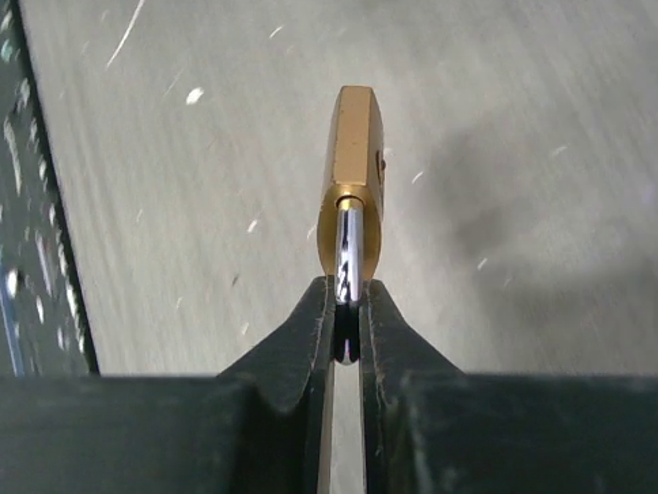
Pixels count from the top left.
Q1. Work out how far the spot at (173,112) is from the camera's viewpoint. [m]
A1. 0.288

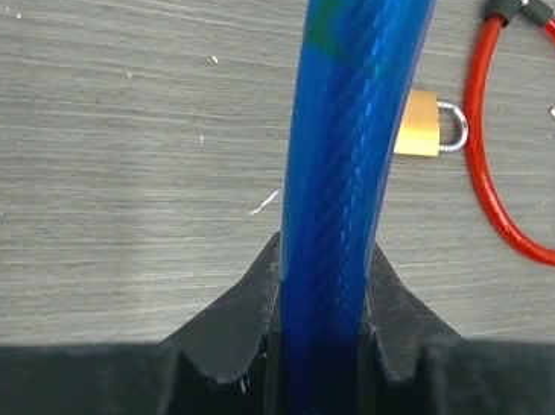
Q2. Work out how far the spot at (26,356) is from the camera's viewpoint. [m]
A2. 0.036

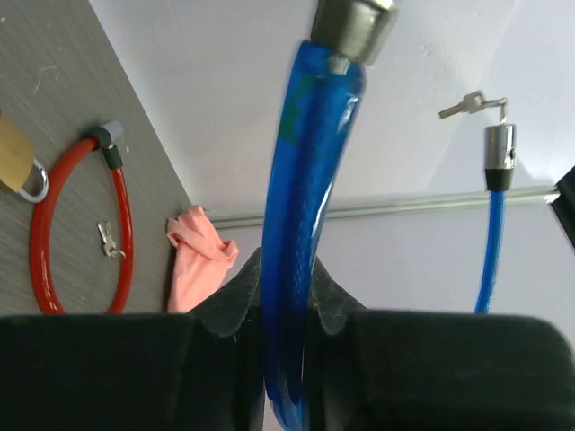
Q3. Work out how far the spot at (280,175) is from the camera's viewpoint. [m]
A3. 0.080

